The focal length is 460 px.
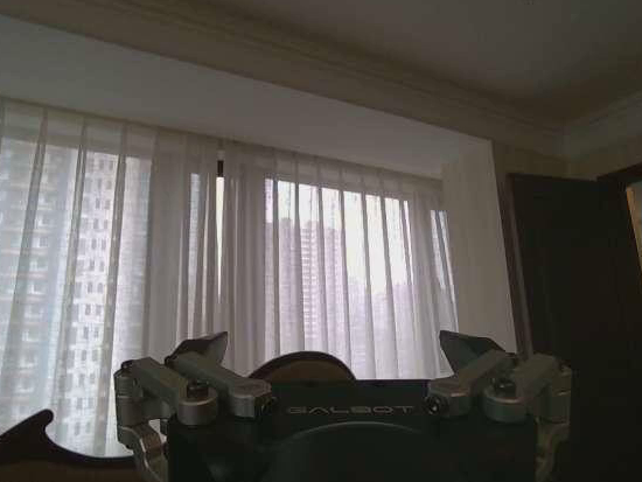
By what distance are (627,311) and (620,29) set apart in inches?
56.82

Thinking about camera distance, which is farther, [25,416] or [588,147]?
[588,147]

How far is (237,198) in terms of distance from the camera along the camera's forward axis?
9.232 ft

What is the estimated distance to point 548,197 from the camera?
2.516m

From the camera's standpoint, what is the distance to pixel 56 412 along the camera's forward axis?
2.096 meters

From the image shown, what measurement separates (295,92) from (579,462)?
2203 mm

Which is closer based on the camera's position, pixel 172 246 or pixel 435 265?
pixel 172 246

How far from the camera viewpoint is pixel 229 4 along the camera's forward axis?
1.848 m

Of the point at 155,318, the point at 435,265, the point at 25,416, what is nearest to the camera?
the point at 25,416

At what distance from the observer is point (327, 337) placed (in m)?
2.897

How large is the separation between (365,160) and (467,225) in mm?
763

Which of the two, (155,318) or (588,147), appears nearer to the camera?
(155,318)

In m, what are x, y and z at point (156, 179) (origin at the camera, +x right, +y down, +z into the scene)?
(-0.922, -0.349, 2.563)

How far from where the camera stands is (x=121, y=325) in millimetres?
2314

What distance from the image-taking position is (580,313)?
7.932 ft

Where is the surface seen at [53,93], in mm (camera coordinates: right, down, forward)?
(-1262, -693, 2118)

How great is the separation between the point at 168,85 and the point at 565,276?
219.7 cm

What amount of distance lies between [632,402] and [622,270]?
27.37 inches

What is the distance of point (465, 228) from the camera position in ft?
9.142

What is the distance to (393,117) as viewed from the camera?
233.3 centimetres

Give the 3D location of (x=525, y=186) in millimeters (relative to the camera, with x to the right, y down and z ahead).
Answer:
(1100, -296, 2483)

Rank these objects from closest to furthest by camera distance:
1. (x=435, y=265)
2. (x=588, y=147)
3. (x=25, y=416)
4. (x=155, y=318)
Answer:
(x=25, y=416), (x=155, y=318), (x=588, y=147), (x=435, y=265)

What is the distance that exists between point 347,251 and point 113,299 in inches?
58.32
